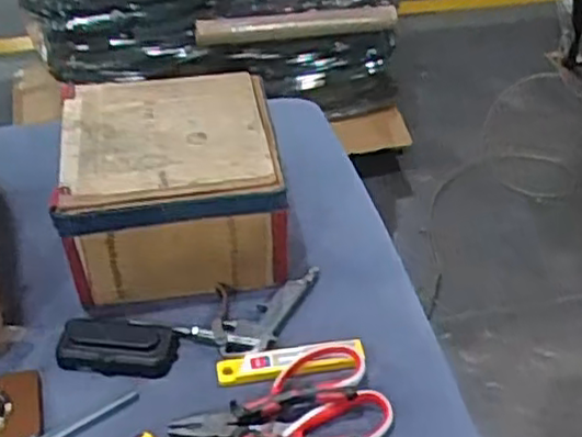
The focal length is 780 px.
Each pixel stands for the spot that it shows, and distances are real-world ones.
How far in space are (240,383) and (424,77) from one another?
6.618 ft

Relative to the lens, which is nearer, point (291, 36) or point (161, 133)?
point (161, 133)

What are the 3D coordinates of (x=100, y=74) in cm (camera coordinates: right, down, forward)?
(-51.4, -38.8, 210.6)

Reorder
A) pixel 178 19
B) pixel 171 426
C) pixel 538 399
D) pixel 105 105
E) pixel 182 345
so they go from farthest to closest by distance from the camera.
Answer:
pixel 178 19 → pixel 538 399 → pixel 105 105 → pixel 182 345 → pixel 171 426

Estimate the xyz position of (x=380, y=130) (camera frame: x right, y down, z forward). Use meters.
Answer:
(0.265, -0.261, 2.294)

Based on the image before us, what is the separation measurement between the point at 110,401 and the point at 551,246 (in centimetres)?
142.6

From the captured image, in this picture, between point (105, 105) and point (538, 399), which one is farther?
point (538, 399)

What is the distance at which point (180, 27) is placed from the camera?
195.8 cm

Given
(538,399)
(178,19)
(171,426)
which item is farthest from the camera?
(178,19)

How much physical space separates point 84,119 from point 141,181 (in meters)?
0.127

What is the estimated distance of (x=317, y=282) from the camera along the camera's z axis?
0.802m

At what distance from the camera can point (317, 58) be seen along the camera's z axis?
2.032 m

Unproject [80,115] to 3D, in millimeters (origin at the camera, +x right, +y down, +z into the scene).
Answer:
(-220, -107, 816)

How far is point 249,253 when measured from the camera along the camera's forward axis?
774mm

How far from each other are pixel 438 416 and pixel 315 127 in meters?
0.474

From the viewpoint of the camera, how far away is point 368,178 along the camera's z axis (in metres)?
2.079

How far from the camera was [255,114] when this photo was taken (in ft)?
2.721

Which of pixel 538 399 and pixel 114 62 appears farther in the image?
pixel 114 62

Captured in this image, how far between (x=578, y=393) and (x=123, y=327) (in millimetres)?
1201

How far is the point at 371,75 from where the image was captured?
2125mm

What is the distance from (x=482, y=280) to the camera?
1827mm

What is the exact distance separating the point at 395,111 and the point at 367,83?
0.655 feet

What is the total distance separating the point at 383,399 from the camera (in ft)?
2.203
